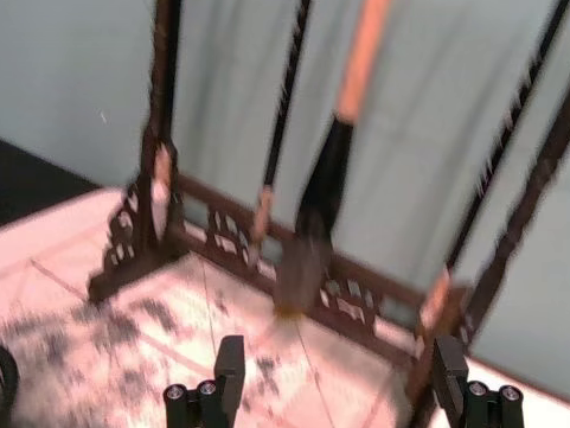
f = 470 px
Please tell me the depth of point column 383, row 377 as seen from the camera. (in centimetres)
37.3 centimetres
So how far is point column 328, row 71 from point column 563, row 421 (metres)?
0.351 metres
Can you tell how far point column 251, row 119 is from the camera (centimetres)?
45.2 centimetres
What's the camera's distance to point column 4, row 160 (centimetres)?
55.5 centimetres
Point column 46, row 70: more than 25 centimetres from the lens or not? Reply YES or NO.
YES
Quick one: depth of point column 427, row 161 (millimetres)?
380 millimetres
